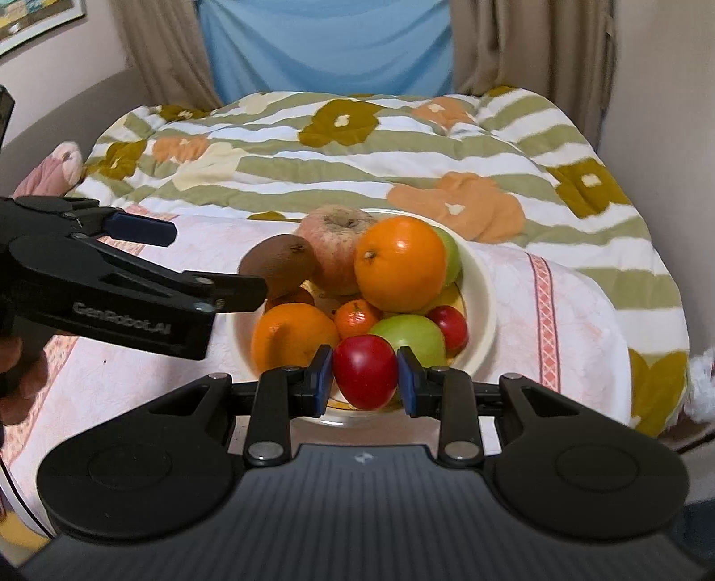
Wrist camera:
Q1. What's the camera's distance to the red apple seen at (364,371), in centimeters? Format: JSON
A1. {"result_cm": 13}

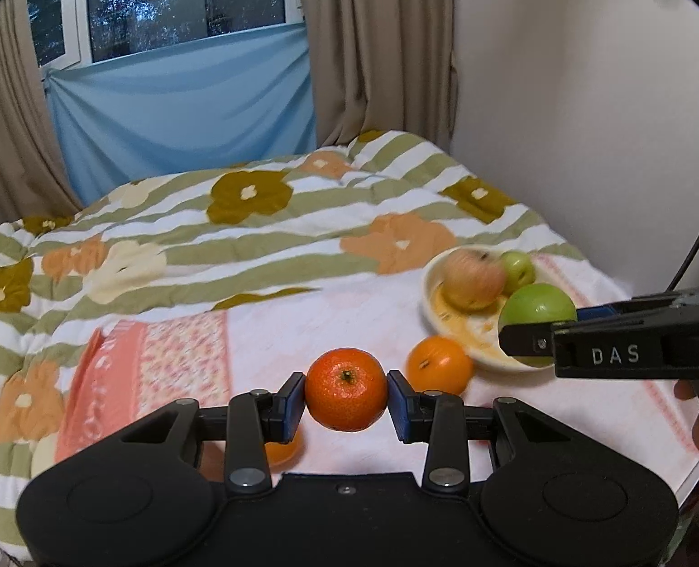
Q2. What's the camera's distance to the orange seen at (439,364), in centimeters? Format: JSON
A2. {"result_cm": 27}

